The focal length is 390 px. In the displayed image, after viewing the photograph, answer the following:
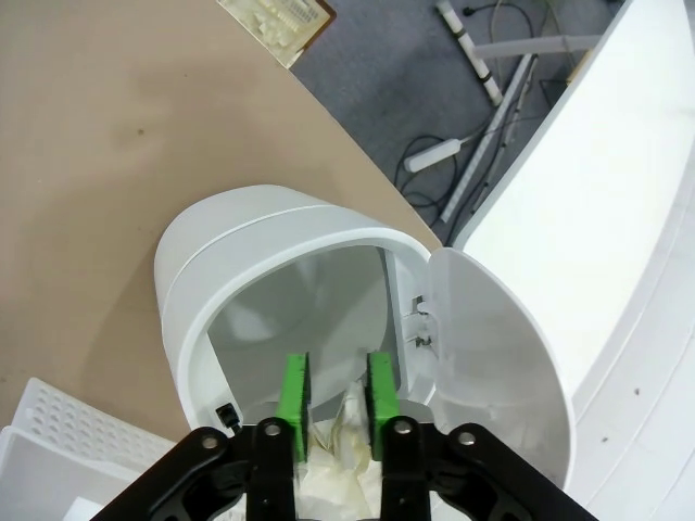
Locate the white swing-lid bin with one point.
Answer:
(234,255)

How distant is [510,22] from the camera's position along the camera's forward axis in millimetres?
1437

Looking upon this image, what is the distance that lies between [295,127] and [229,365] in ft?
0.616

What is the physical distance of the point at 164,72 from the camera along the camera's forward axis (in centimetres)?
20.7

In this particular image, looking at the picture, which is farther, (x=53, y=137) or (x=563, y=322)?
(x=563, y=322)

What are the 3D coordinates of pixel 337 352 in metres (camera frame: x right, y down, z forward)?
(-0.007, 0.059, 0.280)

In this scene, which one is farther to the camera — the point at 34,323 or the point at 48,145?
the point at 34,323

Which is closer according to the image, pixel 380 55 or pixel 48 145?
pixel 48 145

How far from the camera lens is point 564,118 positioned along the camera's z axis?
427mm

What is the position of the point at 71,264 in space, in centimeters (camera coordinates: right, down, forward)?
(-18.1, -0.4, 21.4)

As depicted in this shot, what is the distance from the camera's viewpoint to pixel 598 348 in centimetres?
73.4

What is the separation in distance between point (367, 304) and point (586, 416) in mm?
1154

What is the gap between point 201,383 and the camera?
0.469 ft

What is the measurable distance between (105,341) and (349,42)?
1.212 metres

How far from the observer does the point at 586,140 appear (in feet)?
1.526

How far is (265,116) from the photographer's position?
0.251 m

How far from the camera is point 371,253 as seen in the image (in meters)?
0.227

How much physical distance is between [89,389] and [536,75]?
2.061 meters
